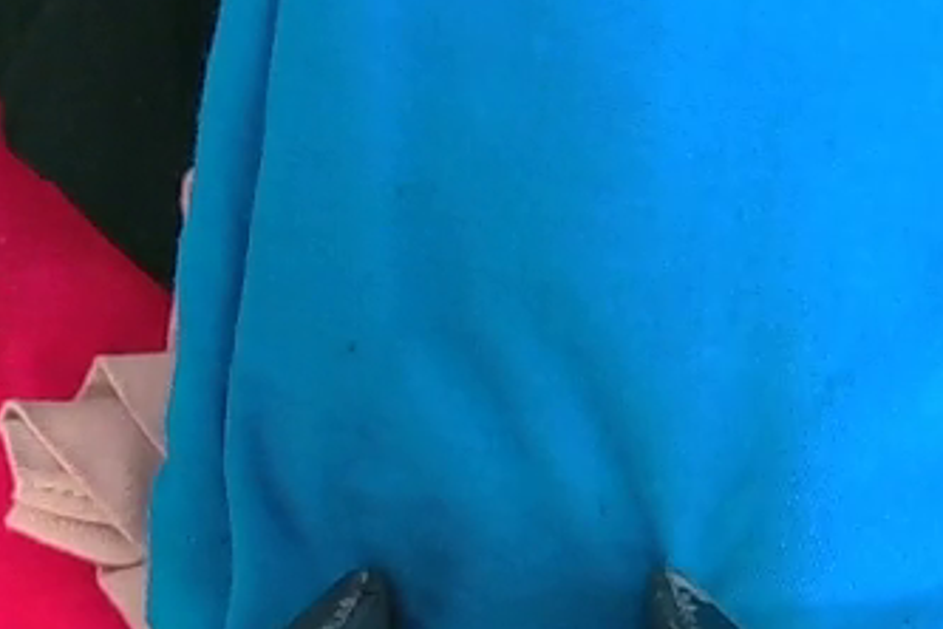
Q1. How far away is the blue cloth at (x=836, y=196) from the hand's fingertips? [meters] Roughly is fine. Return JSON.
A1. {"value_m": 0.07}

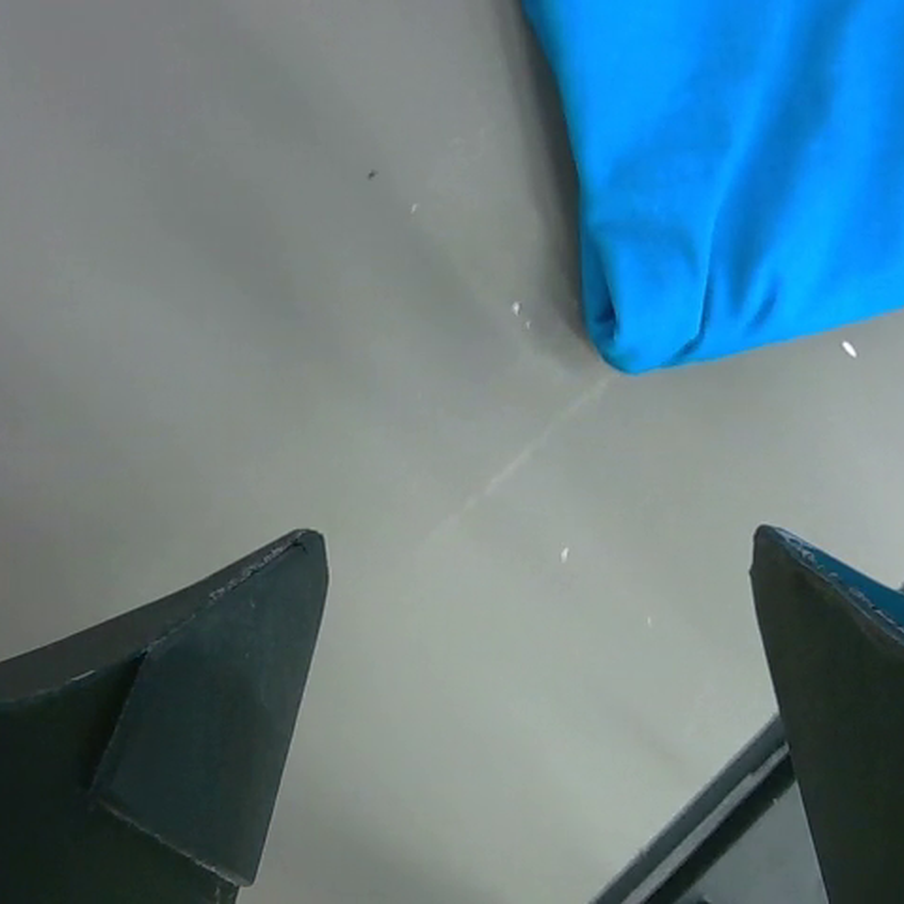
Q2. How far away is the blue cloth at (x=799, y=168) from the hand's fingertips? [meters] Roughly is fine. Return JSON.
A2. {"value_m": 0.16}

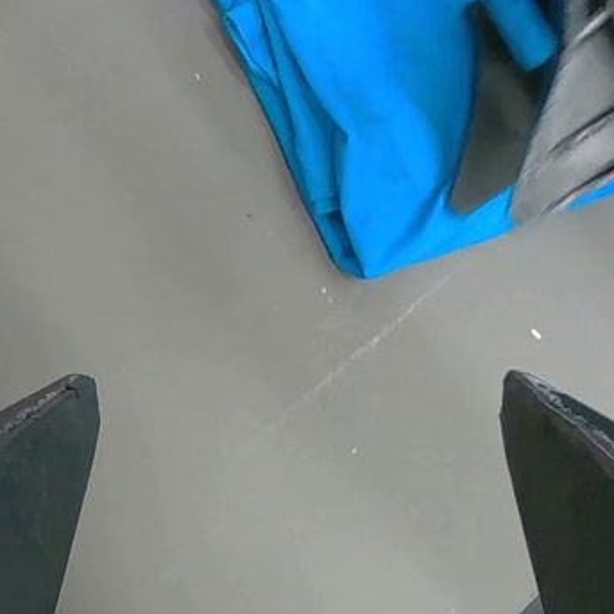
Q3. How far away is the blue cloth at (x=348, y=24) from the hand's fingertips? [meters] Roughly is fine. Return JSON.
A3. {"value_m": 0.31}

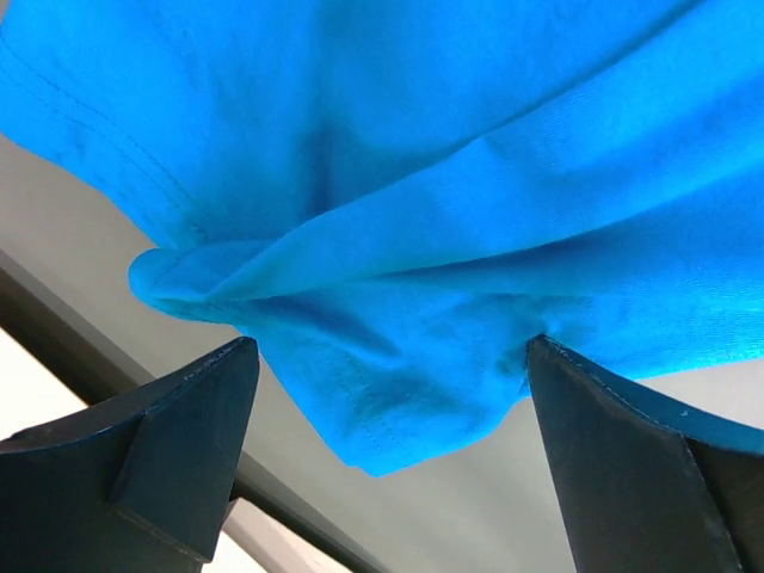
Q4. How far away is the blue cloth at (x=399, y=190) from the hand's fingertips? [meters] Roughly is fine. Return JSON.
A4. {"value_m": 0.06}

